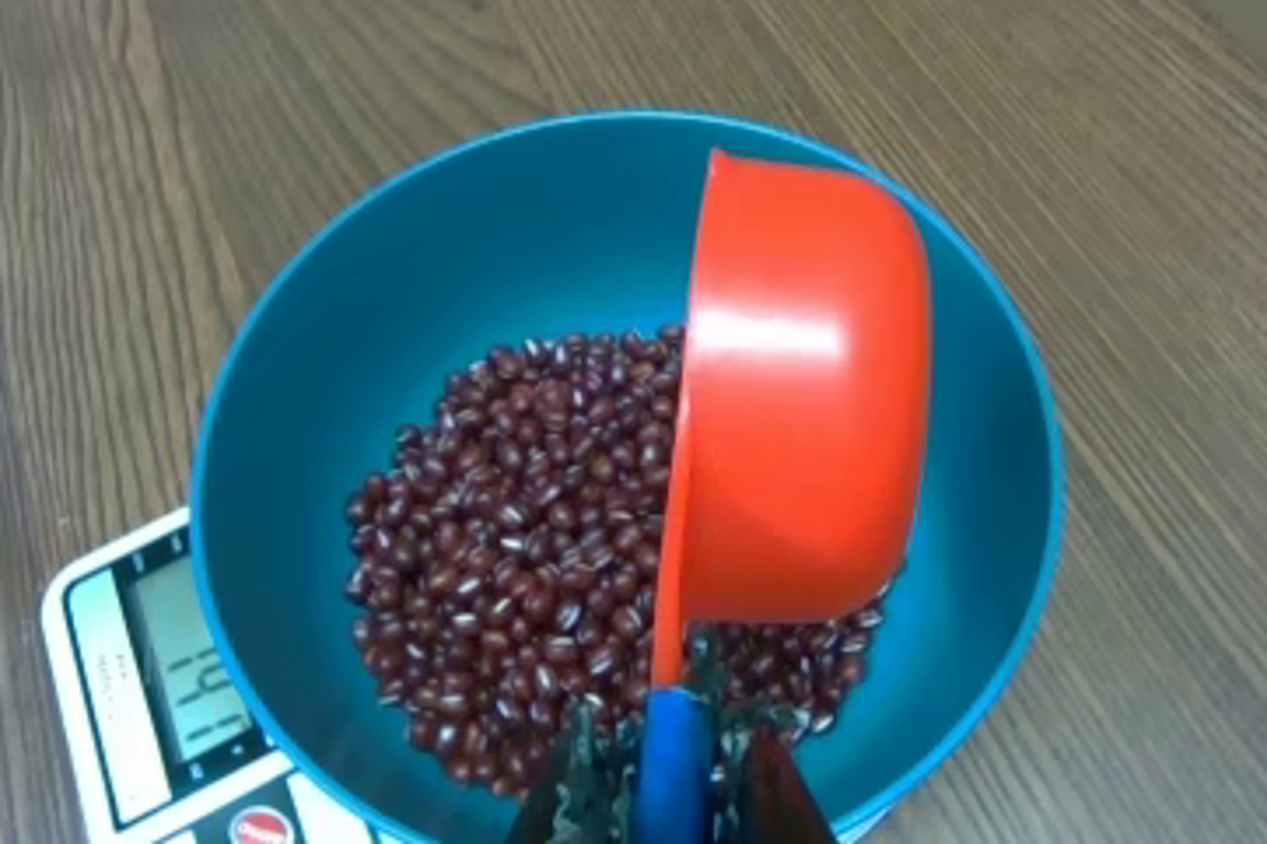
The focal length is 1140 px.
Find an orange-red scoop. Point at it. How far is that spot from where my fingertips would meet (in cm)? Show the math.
Where the fingertips would meet: pixel (706, 795), depth ≈ 9.5 cm
Orange-red scoop: pixel (799, 450), depth ≈ 12.9 cm
Forward = object depth - fingertip depth = 12.9 - 9.5 = 3.4 cm
Right of the fingertips ≈ 1.0 cm
Down from the fingertips ≈ -2.7 cm
Distance = √(forward² + right² + down²) = √(3.4² + 1.0² + (-2.7)²) = 4.5 cm
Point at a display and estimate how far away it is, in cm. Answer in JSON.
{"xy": [208, 716], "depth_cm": 27.3}
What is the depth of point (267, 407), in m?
0.236
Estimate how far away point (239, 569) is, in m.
0.214
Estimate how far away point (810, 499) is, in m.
0.130
